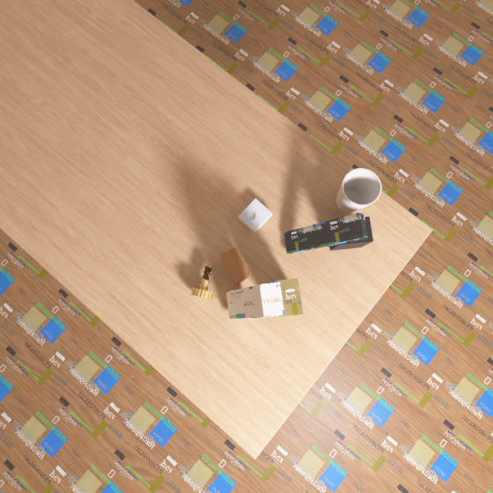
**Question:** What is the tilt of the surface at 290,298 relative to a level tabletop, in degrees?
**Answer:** 0

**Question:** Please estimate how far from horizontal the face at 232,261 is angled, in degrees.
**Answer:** 0

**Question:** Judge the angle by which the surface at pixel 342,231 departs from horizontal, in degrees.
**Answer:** 43

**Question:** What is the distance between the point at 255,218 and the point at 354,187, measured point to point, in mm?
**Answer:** 248

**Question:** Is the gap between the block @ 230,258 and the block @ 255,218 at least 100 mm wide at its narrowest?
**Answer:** no

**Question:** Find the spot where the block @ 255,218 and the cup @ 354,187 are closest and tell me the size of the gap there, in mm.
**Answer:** 157

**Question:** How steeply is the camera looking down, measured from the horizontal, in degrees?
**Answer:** 81

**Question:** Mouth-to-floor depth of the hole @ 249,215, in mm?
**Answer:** 6

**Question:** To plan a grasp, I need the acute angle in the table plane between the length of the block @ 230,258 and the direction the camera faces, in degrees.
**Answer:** 26

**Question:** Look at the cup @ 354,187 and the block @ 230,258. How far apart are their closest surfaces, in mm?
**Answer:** 263

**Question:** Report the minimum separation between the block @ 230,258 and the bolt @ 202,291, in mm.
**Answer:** 29

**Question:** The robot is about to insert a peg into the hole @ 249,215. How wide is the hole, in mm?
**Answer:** 27

